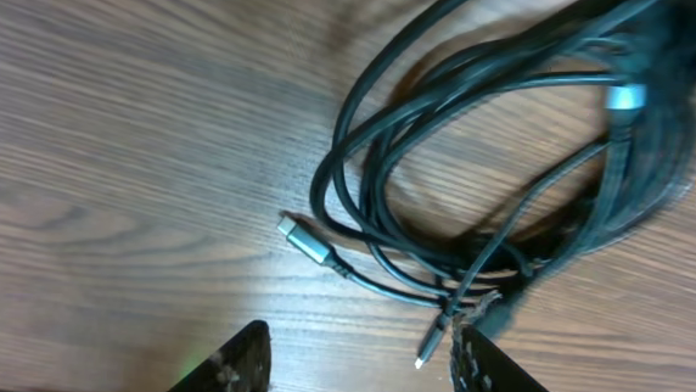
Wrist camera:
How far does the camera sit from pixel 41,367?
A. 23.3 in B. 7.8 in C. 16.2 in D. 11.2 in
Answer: D. 11.2 in
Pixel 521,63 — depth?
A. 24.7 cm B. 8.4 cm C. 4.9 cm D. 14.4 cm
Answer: D. 14.4 cm
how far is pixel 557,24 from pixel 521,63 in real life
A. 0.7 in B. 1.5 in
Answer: A. 0.7 in
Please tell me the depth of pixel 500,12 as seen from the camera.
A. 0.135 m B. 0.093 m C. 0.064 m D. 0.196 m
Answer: A. 0.135 m
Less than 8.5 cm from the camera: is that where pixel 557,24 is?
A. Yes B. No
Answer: B. No
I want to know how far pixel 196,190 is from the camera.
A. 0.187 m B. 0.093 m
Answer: A. 0.187 m
